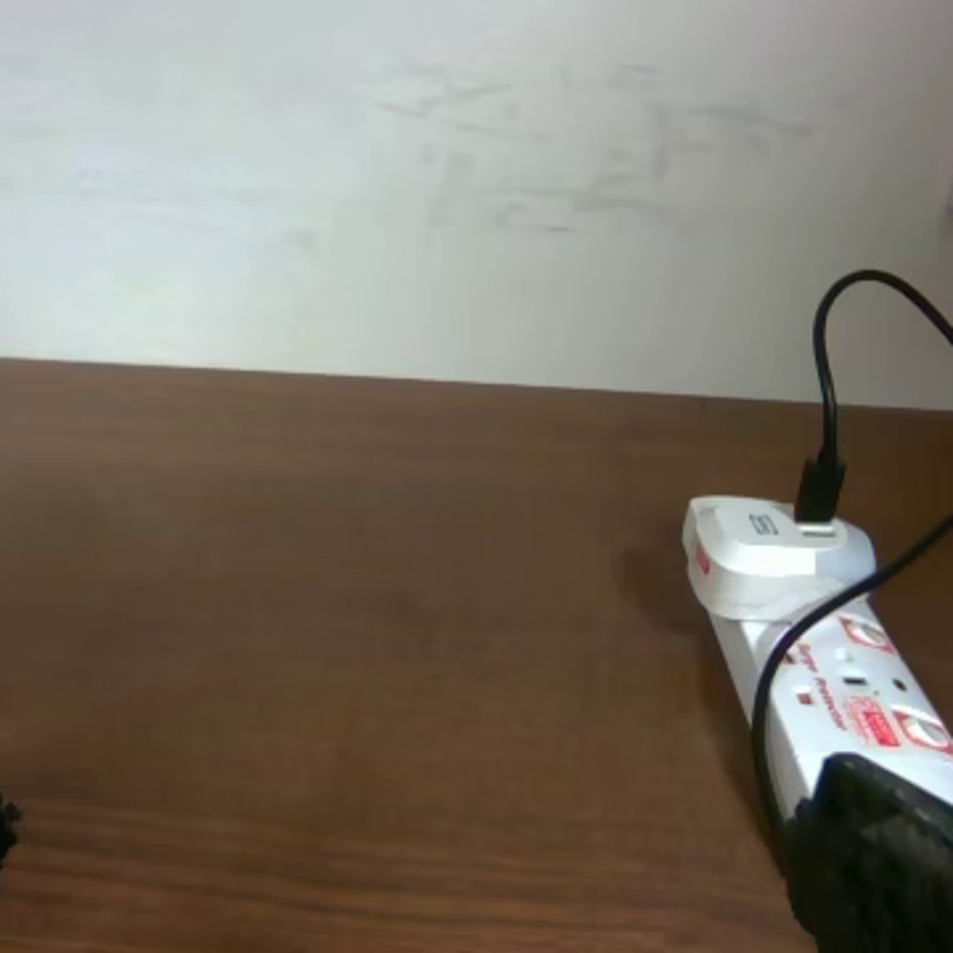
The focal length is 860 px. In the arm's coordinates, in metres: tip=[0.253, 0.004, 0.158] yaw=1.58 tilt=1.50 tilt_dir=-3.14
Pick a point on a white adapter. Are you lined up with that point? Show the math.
White adapter: pixel (771, 565)
Spot straight below the gripper: below the picture
Gap right in the picture ≈ 0.151 m
Gap up in the picture ≈ 0.219 m
Picture right, in the arm's axes = (cos(yaw), sin(yaw)) = (cos(1.58), sin(1.58)) = (-0.009, 1.000)
Picture up, in the arm's axes = (-sin(yaw), cos(yaw)) = (-1.000, -0.009)
Move = gap right · picture right + gap up · picture up = 0.151 · (-0.009, 1.000) + 0.219 · (-1.000, -0.009) = (-0.220, 0.149) m
Target = tip + move = (0.253, 0.004) + (-0.220, 0.149) = (0.033, 0.153) m
Distance to move = √((-0.220)² + 0.149²) = 0.266 m
Lined up (within 0.02 m)? 0.266 ≥ 0.02, so no
